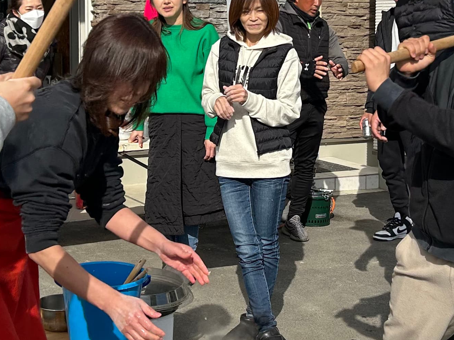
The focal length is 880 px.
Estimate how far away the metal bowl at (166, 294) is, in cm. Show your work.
Endpoints: (150, 278), (192, 300)
Physical span ≈ 19.9 cm
Span in the image = √((192 − 150)² + (300 − 278)²) = 47 px
Depth = focal length × physical span ÷ span in the image = 880 × 19.9 ÷ 47 = 372.6 cm
